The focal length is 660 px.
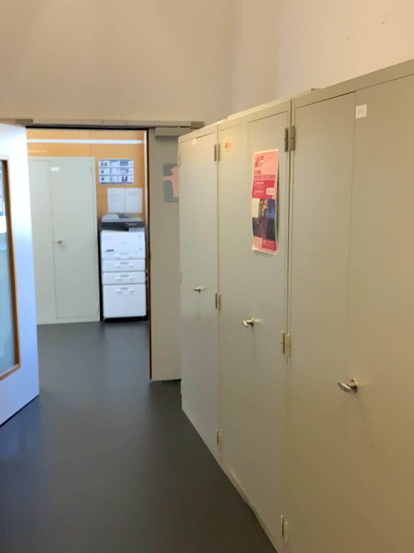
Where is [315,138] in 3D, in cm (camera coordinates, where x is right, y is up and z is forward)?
(38, 48, 231)

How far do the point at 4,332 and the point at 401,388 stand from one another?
330cm

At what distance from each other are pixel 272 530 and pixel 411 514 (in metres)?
1.26

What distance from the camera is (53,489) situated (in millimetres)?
3380

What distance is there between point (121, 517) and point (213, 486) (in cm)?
57

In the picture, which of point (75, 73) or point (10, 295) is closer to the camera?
point (10, 295)

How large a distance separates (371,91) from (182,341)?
2908 mm

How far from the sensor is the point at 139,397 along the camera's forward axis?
493 centimetres

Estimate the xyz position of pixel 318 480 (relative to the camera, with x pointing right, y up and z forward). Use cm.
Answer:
(41, -75, 240)

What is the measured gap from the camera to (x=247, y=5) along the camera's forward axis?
492 cm

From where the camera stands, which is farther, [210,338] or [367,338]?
[210,338]

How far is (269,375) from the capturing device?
289 cm

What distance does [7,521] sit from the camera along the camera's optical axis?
10.1 feet

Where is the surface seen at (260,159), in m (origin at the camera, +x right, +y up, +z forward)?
(0.23, 0.50, 2.88)

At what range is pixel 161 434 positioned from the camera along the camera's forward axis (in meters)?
4.18

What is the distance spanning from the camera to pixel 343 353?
217cm

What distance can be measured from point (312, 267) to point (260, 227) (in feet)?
1.92

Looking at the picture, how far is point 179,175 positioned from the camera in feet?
14.1

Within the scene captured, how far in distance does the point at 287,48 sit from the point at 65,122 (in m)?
1.66

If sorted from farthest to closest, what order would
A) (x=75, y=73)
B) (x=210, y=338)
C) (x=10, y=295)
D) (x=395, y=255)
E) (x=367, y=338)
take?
(x=75, y=73), (x=10, y=295), (x=210, y=338), (x=367, y=338), (x=395, y=255)

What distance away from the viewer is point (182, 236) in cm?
436

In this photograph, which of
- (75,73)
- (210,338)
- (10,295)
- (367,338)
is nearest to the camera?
(367,338)

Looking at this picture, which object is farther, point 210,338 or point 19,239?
point 19,239
